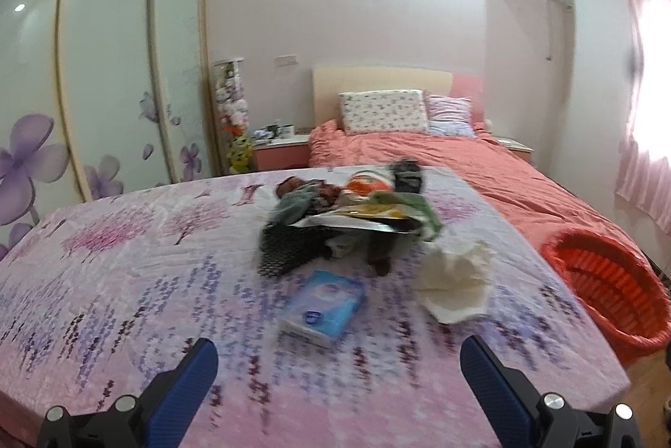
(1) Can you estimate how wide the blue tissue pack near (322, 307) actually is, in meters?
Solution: About 0.054 m
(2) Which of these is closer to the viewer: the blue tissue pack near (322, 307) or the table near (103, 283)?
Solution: The blue tissue pack
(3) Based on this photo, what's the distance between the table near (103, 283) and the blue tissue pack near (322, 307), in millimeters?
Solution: About 305 mm
